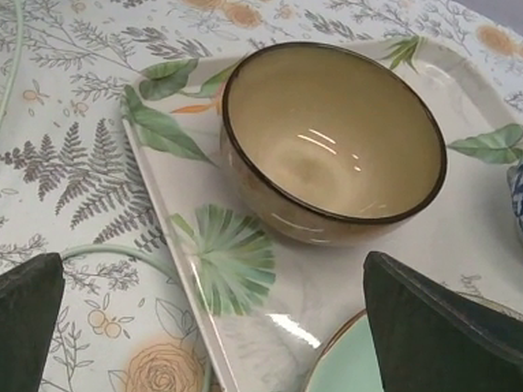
The straight-line distance between the gripper tips and the tray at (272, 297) is 16 cm.
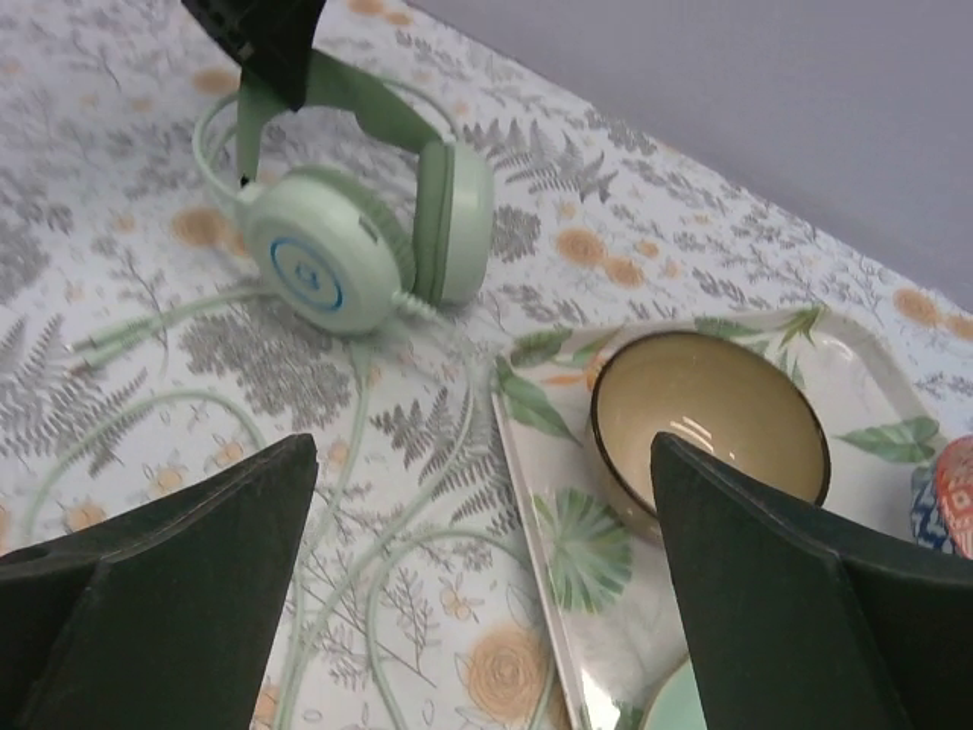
The straight-line distance between the gripper tips and the tray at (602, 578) is 22 cm.
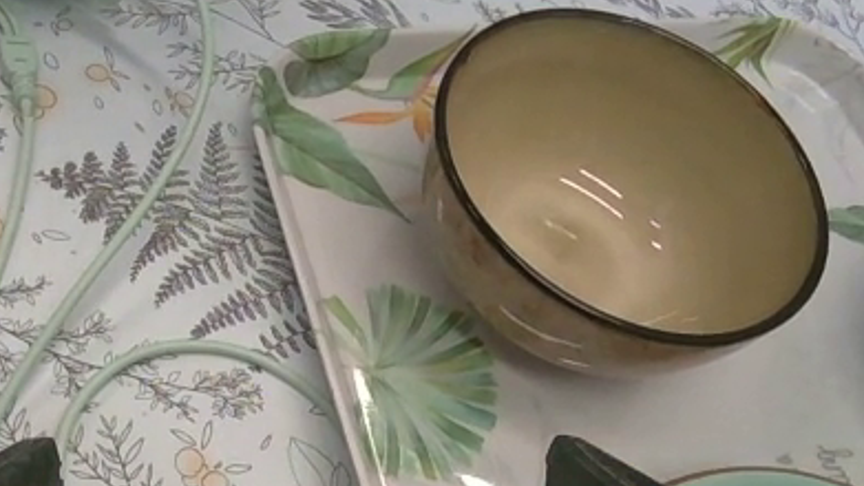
The straight-line distance between the gripper tips and the tray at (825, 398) is 27 cm.
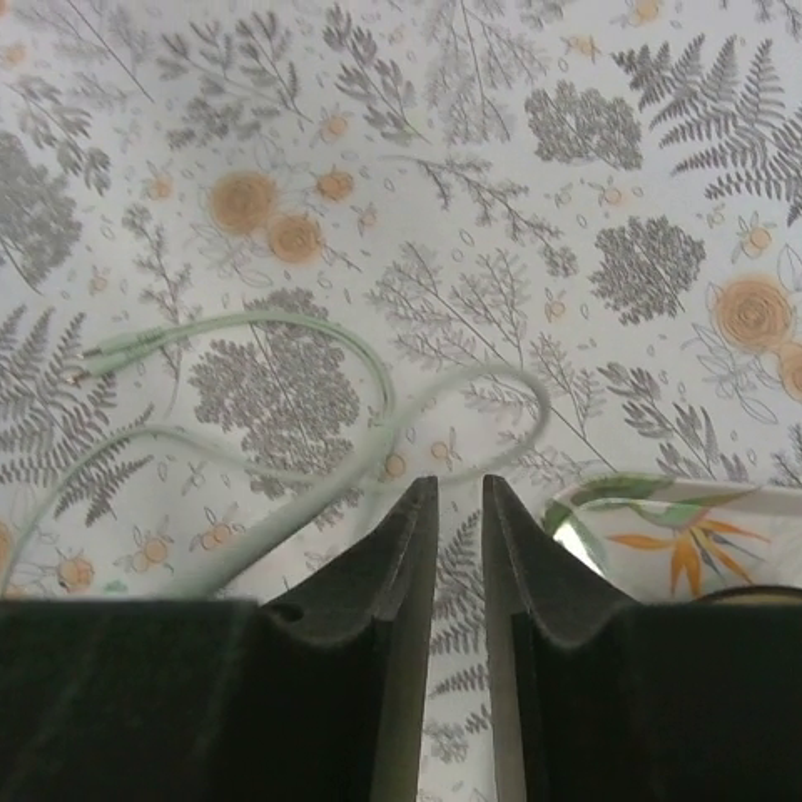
The straight-line distance between the gripper tips and the tray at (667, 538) is 20 cm.
